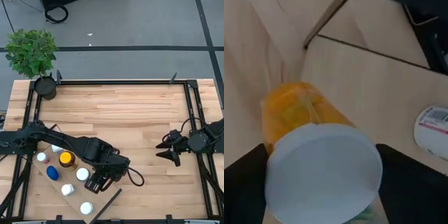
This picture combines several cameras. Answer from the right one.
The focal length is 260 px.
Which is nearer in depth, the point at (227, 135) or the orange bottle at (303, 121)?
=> The orange bottle at (303, 121)
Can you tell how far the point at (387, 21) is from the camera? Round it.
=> 30 centimetres
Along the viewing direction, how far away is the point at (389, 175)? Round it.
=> 9 centimetres
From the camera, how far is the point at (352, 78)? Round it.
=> 25 centimetres
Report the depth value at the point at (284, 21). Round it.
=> 27 centimetres
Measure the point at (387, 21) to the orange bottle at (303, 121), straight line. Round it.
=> 24 centimetres
